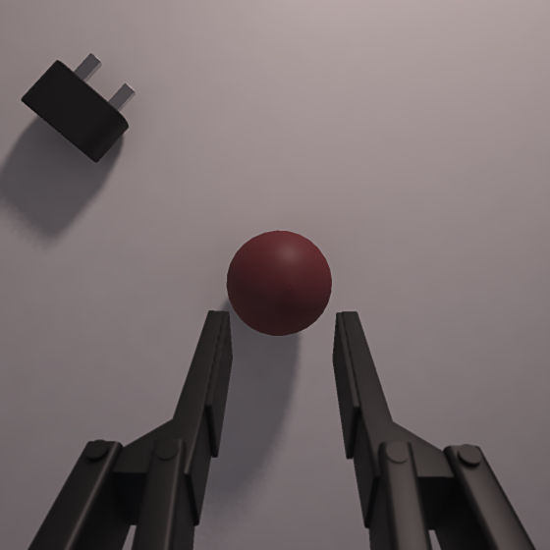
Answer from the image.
the depth at the plug at (80,107)? In centimeters, please. No need to be exact.
Approximately 21 centimeters
Determine whether the ball at (279,283) or pixel (274,212) is closer to the camera.
The ball at (279,283)
What is the depth value of pixel (302,272)? In centimeters, please. No need to be exact.
Approximately 21 centimeters
how far away is the plug at (80,107) from pixel (455,126)
In centimeters, please. No need to be exact.
Approximately 22 centimeters
Estimate how far from the lens pixel (523,416) is. In centimeters, please. No need to be exact.
Approximately 29 centimeters
